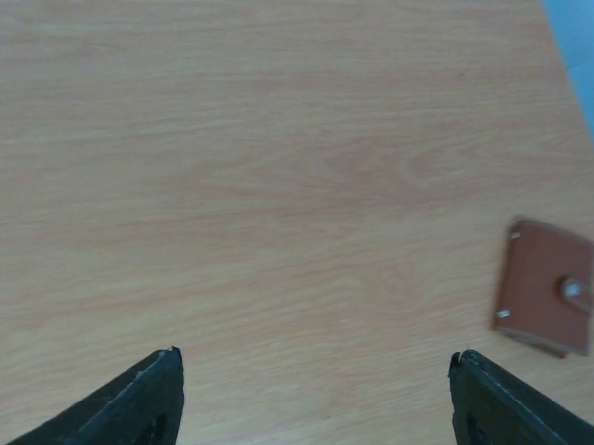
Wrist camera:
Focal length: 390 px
Along the gripper's forward direction, how far do the fingertips have left to the card holder at (546, 287) in inches?
Approx. 8.4 inches.

Say whether the arm needs to shift left or right to align with the card holder at (546, 287).
The answer is right.

